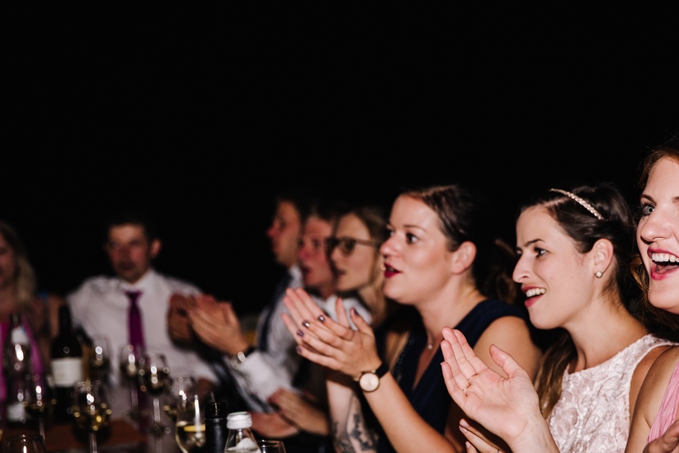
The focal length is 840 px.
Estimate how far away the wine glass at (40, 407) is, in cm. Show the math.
Edges: (29, 374), (44, 440)
Physical span ≈ 20.7 cm
Apparent span = sqrt((44 - 29)^2 + (440 - 374)^2) = 68 px
Distance = focal length * physical span / apparent span = 840 * 20.7 / 68 = 255.7 cm
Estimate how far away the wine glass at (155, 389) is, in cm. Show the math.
Edges: (152, 354), (158, 437)
Physical span ≈ 29.0 cm
Apparent span = sqrt((158 - 152)^2 + (437 - 354)^2) = 83 px
Distance = focal length * physical span / apparent span = 840 * 29.0 / 83 = 293.5 cm
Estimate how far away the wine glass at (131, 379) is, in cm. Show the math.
Edges: (131, 343), (135, 422)
Physical span ≈ 30.8 cm
Apparent span = sqrt((135 - 131)^2 + (422 - 343)^2) = 79 px
Distance = focal length * physical span / apparent span = 840 * 30.8 / 79 = 327.5 cm
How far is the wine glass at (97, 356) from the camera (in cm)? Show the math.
Edges: (101, 336), (101, 381)
Physical span ≈ 18.9 cm
Apparent span = 381 - 336 = 45 px
Distance = focal length * physical span / apparent span = 840 * 18.9 / 45 = 352.8 cm
